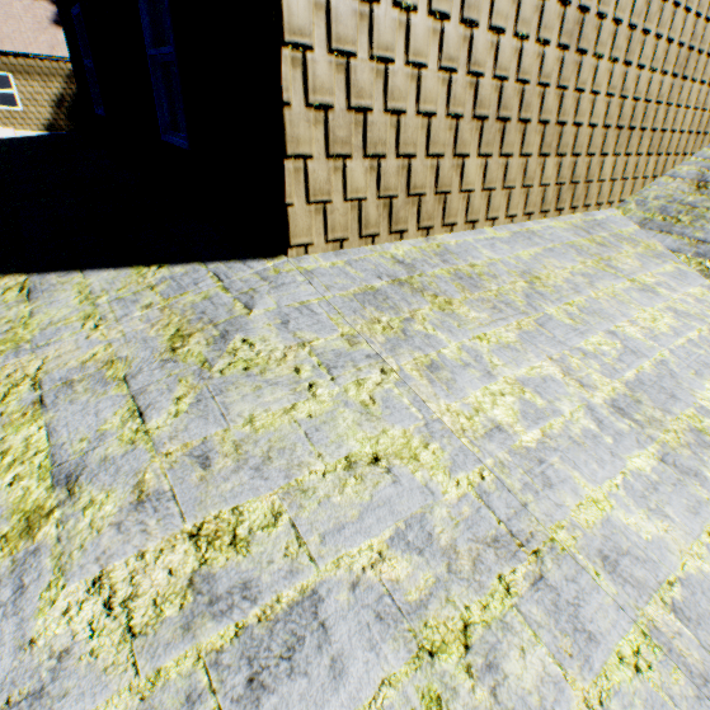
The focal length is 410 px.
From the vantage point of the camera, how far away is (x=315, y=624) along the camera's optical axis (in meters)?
1.30

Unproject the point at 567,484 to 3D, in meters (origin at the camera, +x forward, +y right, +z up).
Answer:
(1.87, 0.99, -0.60)

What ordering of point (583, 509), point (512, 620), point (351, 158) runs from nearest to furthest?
1. point (512, 620)
2. point (583, 509)
3. point (351, 158)

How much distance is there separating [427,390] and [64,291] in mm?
2641

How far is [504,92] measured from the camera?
3.45 meters

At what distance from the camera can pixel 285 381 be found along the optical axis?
207 cm

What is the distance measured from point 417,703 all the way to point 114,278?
3095mm

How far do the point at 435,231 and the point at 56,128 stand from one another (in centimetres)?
2807

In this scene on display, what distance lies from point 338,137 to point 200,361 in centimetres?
180

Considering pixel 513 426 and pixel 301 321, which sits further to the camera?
pixel 301 321

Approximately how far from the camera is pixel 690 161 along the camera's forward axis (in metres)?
6.13

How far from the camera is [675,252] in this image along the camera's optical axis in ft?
15.0

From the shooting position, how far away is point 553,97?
3830 millimetres

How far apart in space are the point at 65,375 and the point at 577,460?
264 cm

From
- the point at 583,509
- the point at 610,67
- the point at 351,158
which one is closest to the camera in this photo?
the point at 583,509

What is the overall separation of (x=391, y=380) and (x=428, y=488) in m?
0.65

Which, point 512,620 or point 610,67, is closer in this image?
point 512,620

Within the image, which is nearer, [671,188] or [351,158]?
[351,158]

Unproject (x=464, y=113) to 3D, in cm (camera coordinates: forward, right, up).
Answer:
(331, 90, 198)

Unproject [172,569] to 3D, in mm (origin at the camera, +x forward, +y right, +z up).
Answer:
(1354, -599, -706)

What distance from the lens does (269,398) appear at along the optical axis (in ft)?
6.47

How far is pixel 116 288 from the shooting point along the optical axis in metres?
2.88

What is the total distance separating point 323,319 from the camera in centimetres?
252
